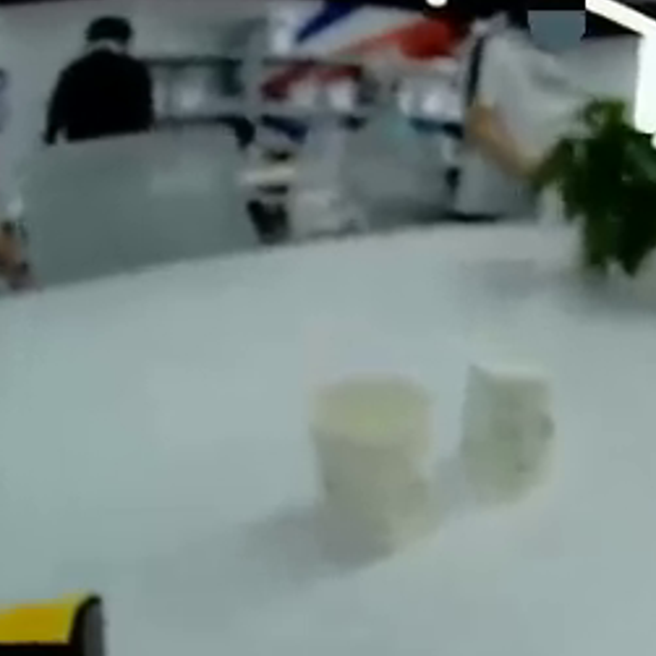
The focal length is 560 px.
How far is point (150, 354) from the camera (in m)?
0.57
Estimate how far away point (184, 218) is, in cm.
99.8
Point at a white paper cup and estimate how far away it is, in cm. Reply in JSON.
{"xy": [369, 424], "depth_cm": 30.0}
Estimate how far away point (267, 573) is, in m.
0.29
